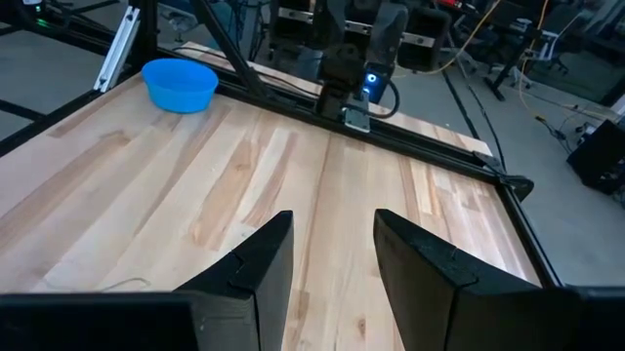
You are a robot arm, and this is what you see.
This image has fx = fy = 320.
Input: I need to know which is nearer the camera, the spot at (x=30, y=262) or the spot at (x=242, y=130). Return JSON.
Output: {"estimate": "spot at (x=30, y=262)"}
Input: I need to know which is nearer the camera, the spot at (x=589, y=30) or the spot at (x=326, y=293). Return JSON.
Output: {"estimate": "spot at (x=326, y=293)"}
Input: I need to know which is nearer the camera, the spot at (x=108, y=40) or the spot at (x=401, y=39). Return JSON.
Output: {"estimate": "spot at (x=401, y=39)"}
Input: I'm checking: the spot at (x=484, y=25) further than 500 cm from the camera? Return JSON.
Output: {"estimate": false}
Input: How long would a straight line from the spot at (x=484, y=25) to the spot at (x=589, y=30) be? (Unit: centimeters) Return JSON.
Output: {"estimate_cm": 154.1}
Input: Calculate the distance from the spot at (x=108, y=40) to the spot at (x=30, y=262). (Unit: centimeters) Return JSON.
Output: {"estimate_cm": 47.7}
